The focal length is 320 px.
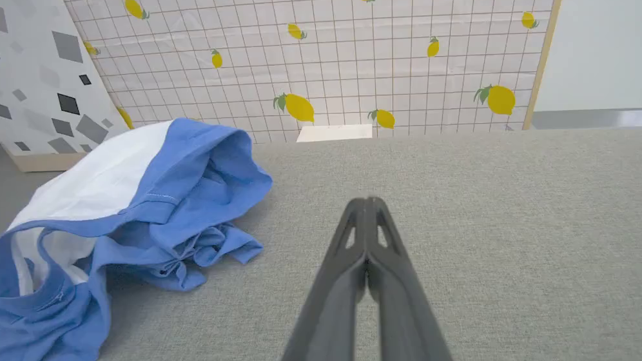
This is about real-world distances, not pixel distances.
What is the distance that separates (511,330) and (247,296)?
197 millimetres

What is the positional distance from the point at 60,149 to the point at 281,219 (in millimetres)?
1234

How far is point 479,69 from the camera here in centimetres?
81.7

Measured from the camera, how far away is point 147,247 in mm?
265

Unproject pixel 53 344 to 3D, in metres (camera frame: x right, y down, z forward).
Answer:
(-0.194, 0.119, 0.237)

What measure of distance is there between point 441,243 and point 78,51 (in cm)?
111.4

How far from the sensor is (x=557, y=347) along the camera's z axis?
0.184 meters

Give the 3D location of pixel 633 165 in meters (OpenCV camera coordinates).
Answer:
(0.354, -0.018, 0.312)

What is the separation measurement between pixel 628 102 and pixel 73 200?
56.96 inches

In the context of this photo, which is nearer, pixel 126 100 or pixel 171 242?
pixel 171 242

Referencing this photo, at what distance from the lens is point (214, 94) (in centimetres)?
97.7

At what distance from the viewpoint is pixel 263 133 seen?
40.71 inches

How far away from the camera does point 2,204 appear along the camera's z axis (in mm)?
1120

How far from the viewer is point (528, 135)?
0.408 metres

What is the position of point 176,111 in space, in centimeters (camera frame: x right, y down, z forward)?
(-44.4, -21.3, 102.4)

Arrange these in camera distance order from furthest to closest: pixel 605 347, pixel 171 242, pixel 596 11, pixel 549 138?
1. pixel 596 11
2. pixel 549 138
3. pixel 171 242
4. pixel 605 347

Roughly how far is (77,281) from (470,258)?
1.048ft

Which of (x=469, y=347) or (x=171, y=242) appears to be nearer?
(x=469, y=347)

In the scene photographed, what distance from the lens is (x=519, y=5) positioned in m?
0.716

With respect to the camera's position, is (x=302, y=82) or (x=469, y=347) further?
(x=302, y=82)

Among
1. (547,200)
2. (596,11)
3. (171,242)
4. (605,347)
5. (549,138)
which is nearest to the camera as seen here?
(605,347)

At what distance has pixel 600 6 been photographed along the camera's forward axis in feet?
2.643

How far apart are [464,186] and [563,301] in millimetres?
144
